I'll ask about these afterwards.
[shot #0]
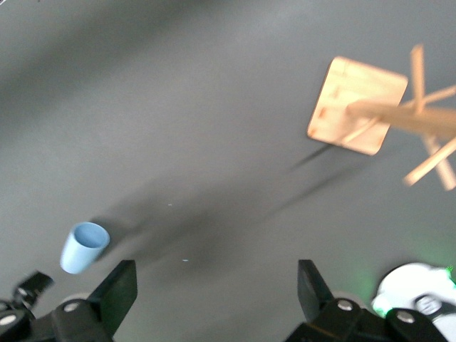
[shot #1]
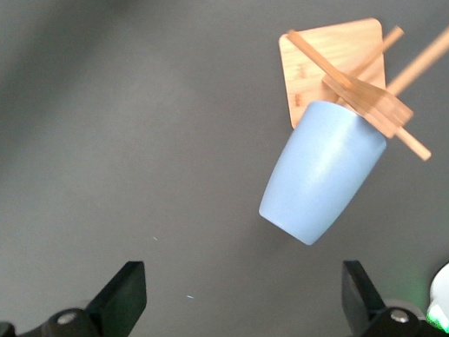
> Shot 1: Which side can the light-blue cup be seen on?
right
